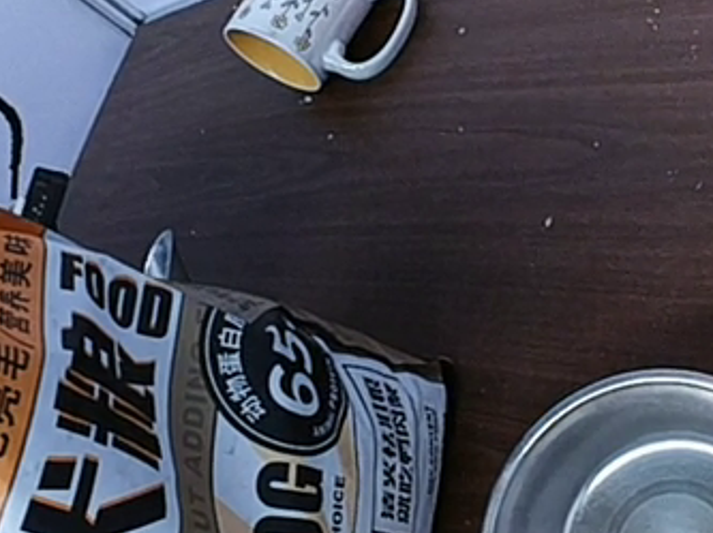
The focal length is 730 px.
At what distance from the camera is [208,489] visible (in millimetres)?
216

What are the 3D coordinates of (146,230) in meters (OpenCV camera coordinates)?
(-0.188, -0.033, 0.635)

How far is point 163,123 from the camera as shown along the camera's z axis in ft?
2.29

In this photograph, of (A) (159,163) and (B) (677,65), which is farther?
(A) (159,163)

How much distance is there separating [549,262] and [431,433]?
113 mm

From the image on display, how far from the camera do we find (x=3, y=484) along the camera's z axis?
0.557ft

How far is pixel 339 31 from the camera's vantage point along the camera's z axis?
523 mm

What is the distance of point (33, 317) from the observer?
0.20 m

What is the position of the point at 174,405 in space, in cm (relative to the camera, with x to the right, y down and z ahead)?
(-5.7, 4.3, 22.1)

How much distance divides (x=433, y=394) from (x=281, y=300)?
167mm

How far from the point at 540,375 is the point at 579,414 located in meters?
0.09

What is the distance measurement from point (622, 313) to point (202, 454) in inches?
8.72

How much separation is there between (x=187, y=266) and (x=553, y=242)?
309 mm

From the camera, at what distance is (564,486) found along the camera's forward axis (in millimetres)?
284

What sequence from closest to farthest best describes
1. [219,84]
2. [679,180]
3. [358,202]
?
[679,180] < [358,202] < [219,84]

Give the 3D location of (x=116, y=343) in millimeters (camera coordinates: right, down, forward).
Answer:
(-74, 23, 216)

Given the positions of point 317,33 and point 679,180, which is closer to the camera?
point 679,180

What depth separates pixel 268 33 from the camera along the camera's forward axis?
1.639 feet

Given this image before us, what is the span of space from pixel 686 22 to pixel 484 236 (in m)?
0.18

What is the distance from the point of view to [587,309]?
14.05 inches

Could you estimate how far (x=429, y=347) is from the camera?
0.41m

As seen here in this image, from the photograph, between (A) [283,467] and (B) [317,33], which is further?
(B) [317,33]

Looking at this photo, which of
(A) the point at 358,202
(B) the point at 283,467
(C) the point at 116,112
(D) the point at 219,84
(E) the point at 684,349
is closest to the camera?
(B) the point at 283,467
